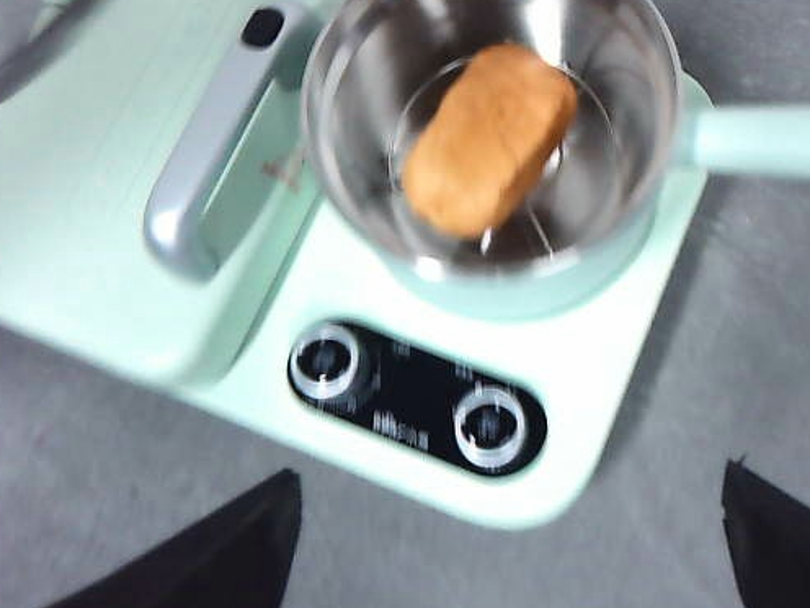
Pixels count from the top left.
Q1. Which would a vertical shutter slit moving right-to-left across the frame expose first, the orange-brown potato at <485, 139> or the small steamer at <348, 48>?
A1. the orange-brown potato

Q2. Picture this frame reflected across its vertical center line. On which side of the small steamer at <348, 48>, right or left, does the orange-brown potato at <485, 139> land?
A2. left

